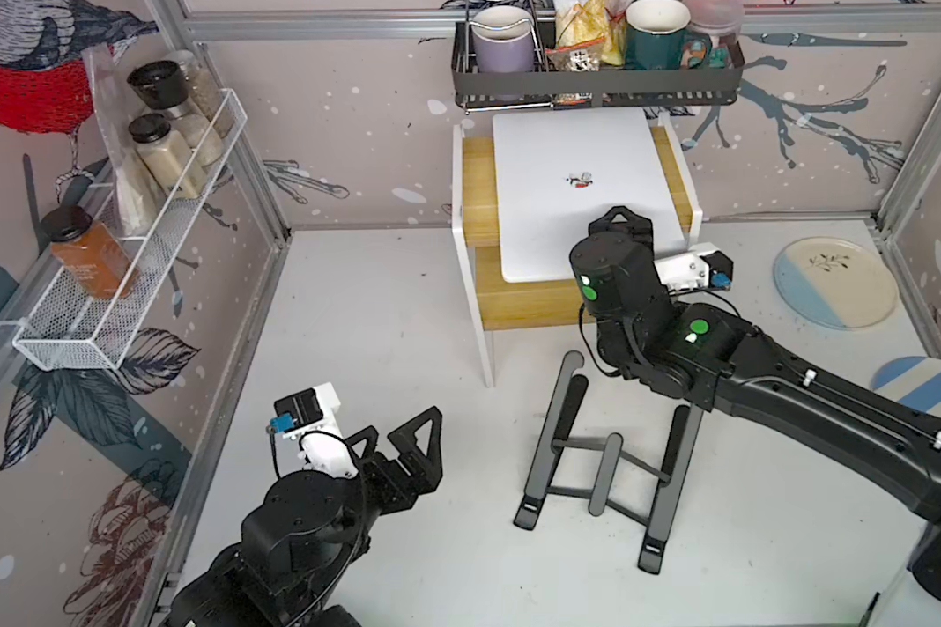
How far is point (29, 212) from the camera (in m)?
0.699
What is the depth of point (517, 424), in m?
0.967
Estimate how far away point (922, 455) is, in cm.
45.3
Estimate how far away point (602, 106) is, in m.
0.889
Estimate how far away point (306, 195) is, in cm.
123.0
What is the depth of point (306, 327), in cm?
108.7
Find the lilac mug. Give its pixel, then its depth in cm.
(502, 34), 82.2 cm
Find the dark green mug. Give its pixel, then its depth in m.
(656, 31), 0.812 m
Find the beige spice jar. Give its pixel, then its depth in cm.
(164, 152), 77.2 cm
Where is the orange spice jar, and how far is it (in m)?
(82, 247), 0.664 m
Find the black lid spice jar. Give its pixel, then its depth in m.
(163, 85), 0.791 m
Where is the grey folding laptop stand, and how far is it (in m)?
(597, 470), 0.863 m
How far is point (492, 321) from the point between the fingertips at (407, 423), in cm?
23.6
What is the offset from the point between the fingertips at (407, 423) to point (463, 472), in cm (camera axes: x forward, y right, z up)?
22.4, 3.0, -12.1
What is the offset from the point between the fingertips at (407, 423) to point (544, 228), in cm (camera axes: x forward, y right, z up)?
6.2, 14.6, 21.4
